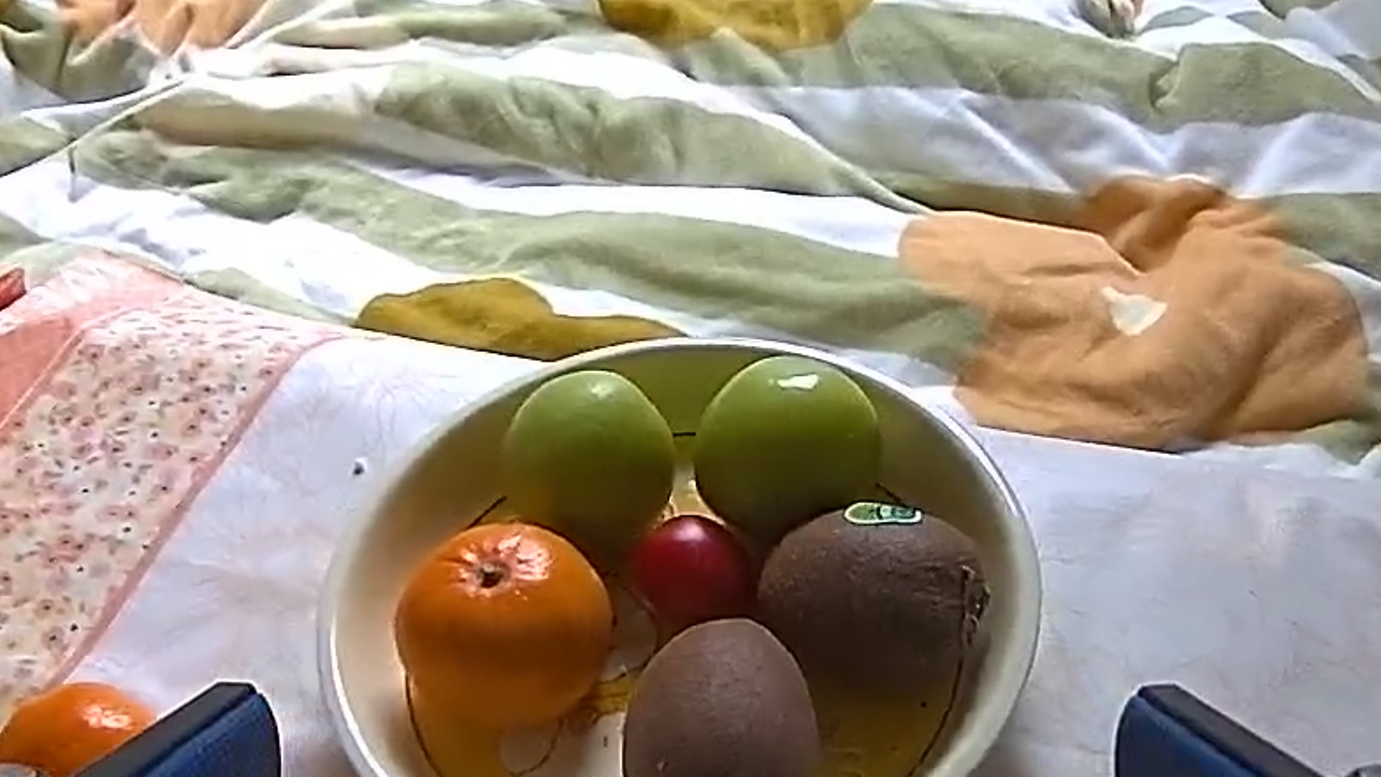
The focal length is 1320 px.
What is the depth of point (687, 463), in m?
0.432
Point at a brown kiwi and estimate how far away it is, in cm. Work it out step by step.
Location: (721, 753)
Edges: (624, 740), (819, 740)
Apparent size = 819 - 624 = 195 px
Actual size ~ 4.9 cm
Distance from the camera = focal length * actual size / apparent size = 1320 * 4.9 / 195 = 33.2 cm
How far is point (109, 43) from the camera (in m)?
1.098
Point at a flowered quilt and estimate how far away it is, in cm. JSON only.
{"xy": [1287, 166], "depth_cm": 77.7}
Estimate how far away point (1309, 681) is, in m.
0.346
